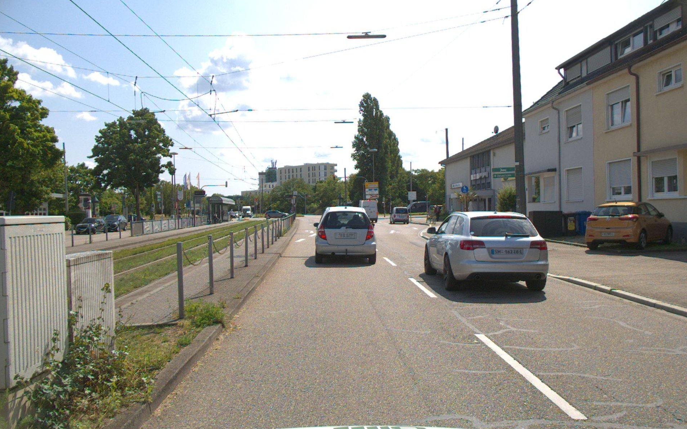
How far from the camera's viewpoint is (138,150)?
67.6 metres

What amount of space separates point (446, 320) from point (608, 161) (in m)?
20.3

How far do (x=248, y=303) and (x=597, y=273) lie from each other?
28.0 feet

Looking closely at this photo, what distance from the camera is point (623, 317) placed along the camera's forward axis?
8348mm

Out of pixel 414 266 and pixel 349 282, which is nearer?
pixel 349 282

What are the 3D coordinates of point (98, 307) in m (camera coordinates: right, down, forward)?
(-1.97, 0.71, 4.71)

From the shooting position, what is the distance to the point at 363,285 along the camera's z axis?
11681mm

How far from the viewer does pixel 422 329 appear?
737 cm

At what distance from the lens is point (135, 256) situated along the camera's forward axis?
20.6 meters

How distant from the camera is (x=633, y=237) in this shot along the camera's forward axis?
59.3 feet

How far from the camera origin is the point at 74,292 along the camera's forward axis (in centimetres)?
431

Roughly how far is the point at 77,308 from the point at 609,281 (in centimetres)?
1048

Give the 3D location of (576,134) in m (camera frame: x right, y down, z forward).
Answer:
(11.51, -3.77, 28.67)

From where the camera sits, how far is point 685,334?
23.5 ft

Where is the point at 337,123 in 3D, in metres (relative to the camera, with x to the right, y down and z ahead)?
(-0.55, -7.64, 50.98)

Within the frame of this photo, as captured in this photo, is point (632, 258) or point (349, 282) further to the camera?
point (632, 258)

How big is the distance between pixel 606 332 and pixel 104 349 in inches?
231

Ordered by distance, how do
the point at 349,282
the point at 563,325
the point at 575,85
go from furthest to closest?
the point at 575,85
the point at 349,282
the point at 563,325

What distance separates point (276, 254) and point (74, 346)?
46.0ft

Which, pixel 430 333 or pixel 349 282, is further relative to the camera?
pixel 349 282

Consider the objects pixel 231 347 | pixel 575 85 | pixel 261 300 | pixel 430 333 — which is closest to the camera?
pixel 231 347

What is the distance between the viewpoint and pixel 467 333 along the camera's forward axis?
7154mm

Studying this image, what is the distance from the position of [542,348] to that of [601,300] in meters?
4.15
